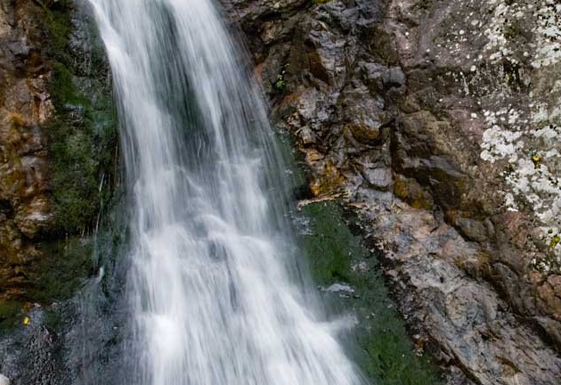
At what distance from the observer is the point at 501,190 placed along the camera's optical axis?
29.0 ft

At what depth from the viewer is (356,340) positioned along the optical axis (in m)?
8.50

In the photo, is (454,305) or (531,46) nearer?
(454,305)

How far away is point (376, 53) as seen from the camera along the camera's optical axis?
1131 centimetres

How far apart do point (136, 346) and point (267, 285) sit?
1.95m

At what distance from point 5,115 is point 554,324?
693 centimetres

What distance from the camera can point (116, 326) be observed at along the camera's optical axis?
8.29 metres

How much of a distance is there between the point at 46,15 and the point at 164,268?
398cm

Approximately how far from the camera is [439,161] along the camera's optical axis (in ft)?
31.7

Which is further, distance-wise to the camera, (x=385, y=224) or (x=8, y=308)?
(x=385, y=224)

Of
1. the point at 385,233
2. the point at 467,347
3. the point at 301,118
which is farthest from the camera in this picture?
the point at 301,118

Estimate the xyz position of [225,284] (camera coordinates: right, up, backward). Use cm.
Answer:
(-68, -120, -925)

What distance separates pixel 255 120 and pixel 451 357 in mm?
5339

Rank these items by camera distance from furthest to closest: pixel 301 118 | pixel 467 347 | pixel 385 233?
1. pixel 301 118
2. pixel 385 233
3. pixel 467 347

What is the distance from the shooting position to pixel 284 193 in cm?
1066

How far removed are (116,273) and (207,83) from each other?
4003 millimetres

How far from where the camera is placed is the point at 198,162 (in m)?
10.9

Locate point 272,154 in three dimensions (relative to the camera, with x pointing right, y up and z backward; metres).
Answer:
(-0.08, 0.55, -11.21)

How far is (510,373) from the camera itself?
7478mm

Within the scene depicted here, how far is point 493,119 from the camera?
9.51m

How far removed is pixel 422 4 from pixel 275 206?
3926mm

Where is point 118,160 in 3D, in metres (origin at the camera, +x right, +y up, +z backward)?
(-2.13, 0.38, -10.10)
